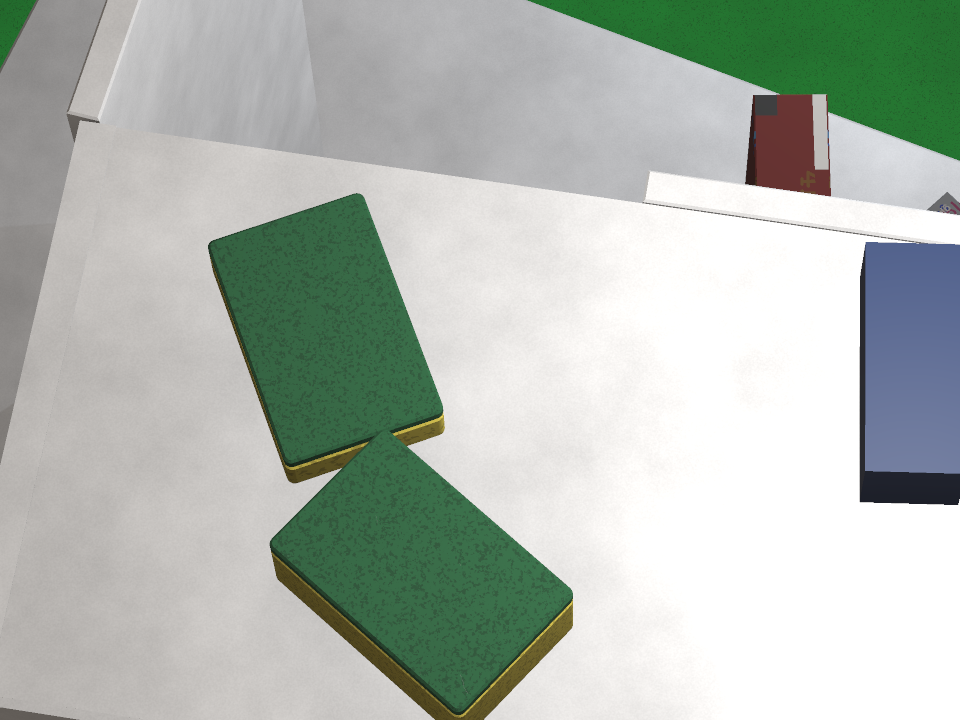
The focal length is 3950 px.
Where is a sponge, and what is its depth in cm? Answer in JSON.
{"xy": [422, 582], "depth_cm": 145.9}
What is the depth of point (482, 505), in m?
1.510
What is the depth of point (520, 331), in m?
1.538
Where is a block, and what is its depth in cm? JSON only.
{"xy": [910, 374], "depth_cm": 149.0}
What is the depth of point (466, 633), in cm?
145.1
